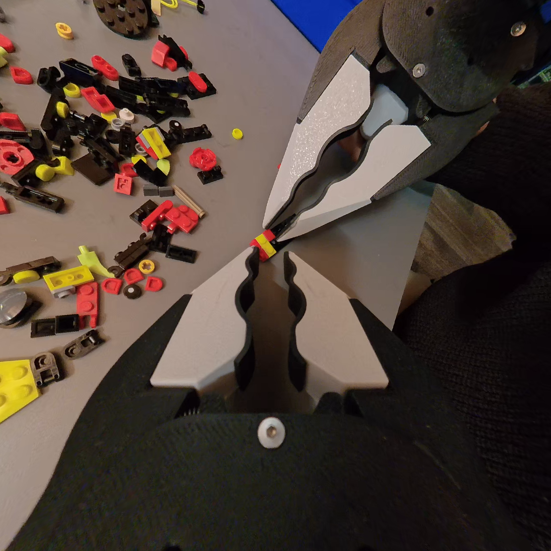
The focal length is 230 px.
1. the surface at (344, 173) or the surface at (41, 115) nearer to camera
The surface at (41, 115).
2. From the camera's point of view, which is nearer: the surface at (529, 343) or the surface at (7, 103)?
The surface at (7, 103).
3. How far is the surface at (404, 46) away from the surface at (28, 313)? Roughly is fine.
22 cm.
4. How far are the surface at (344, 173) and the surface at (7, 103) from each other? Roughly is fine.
23 cm.
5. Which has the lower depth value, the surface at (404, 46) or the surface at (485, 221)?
The surface at (404, 46).
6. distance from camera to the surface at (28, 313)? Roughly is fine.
10 cm.
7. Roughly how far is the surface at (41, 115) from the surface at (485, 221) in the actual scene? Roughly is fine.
268 cm.
